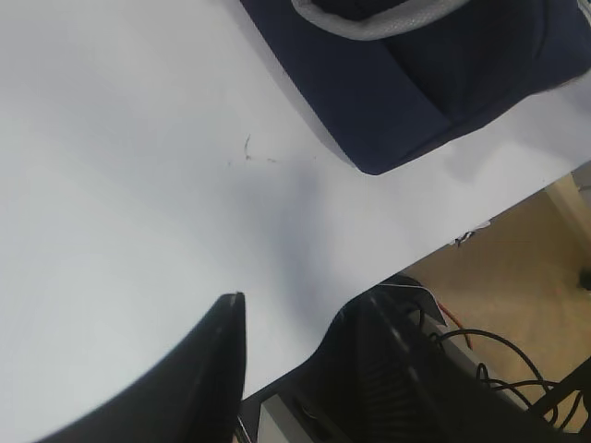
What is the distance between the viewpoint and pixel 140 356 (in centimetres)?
35.1

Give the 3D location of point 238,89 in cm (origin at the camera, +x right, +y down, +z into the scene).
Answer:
(-4.6, -9.4, 36.7)

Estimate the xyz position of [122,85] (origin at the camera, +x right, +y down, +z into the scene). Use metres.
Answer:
(-0.133, -0.093, 0.351)

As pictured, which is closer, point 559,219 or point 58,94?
point 58,94

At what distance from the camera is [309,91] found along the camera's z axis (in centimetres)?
34.5

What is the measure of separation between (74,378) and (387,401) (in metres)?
0.319

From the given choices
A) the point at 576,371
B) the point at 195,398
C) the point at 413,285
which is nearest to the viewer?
the point at 195,398

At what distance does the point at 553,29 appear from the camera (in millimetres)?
199

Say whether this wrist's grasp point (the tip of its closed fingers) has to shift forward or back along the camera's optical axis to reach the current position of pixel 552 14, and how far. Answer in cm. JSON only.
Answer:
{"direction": "forward", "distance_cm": 7.5}

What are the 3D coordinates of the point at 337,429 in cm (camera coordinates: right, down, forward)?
(6.5, 35.0, 71.8)

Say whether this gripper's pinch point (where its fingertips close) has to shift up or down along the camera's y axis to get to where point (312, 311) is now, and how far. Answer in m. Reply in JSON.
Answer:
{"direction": "down", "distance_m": 0.053}

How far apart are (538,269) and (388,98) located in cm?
126.4

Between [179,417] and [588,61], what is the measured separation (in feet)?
0.779

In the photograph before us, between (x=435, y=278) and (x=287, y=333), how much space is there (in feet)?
3.113

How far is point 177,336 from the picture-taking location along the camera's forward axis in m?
0.357

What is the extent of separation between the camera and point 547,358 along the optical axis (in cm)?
133.3

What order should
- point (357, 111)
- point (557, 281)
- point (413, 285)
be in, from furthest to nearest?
point (557, 281) > point (413, 285) > point (357, 111)

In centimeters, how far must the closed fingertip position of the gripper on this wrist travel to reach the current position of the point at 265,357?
27.2

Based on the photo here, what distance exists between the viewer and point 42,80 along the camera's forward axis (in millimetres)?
342

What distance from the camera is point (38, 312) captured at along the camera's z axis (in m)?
0.335

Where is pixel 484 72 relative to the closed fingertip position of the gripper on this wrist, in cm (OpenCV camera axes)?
(9.5, -10.5, 11.8)

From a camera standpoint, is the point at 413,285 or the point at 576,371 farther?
the point at 413,285

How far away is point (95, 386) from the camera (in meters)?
0.343

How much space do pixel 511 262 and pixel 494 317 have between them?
16.6 cm

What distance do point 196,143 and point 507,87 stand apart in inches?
8.77

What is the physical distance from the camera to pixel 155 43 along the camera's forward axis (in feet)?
1.164

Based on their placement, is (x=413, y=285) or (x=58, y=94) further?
(x=413, y=285)
